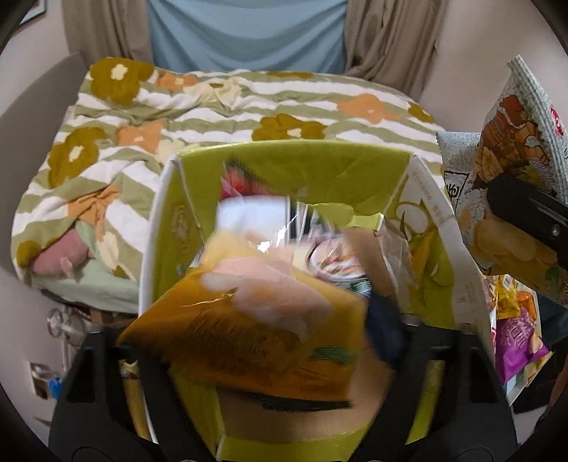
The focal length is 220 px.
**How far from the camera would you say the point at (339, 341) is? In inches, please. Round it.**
Around 3 in.

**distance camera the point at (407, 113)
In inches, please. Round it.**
Around 33 in.

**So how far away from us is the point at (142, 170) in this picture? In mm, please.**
Around 473 mm.

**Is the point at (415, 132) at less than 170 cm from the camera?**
Yes.

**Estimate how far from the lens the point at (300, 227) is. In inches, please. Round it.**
Around 4 in.

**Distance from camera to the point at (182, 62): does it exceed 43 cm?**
Yes.

